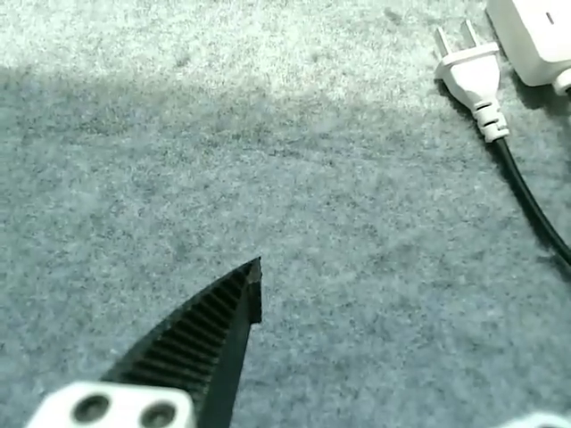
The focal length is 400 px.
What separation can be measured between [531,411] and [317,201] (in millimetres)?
105

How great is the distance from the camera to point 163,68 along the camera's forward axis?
0.18m

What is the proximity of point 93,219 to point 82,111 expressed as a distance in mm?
51

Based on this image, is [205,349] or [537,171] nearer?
[205,349]

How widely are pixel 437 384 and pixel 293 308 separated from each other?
0.06 metres

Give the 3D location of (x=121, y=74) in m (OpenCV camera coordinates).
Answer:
(-0.074, -0.064, 0.184)

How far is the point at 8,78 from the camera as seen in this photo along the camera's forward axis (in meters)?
0.19

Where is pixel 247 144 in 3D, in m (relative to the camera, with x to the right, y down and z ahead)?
(-0.016, -0.030, 0.170)

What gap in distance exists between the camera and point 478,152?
0.16 m

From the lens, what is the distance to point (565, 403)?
5.40 inches

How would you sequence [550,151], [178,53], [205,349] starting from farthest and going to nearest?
[178,53] > [550,151] > [205,349]

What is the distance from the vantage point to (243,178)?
0.17m

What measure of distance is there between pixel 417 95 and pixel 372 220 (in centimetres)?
5.9

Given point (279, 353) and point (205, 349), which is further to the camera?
point (279, 353)

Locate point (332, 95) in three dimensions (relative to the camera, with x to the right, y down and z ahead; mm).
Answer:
(20, -51, 174)

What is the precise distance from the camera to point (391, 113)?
0.17 m

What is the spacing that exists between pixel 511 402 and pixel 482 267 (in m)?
0.05

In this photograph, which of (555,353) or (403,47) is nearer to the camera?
(555,353)

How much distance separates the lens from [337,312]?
0.489 feet

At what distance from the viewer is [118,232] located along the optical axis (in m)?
0.16

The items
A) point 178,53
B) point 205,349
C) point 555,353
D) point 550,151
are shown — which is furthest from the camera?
point 178,53

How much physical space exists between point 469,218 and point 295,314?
7.6 centimetres

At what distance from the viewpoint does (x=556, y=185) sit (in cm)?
15.8
